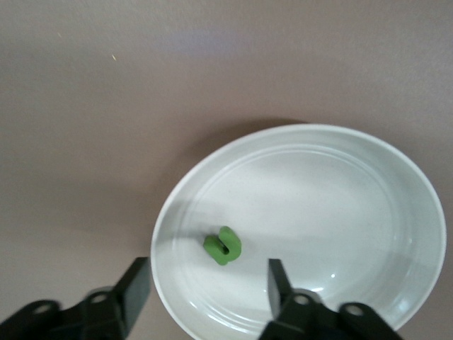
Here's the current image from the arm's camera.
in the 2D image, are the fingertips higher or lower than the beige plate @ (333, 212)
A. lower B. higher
A
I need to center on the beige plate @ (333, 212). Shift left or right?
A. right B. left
A
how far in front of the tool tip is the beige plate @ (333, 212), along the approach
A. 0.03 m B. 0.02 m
A
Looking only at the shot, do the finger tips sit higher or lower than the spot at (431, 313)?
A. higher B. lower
A
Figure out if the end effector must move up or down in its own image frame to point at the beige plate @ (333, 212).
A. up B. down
A
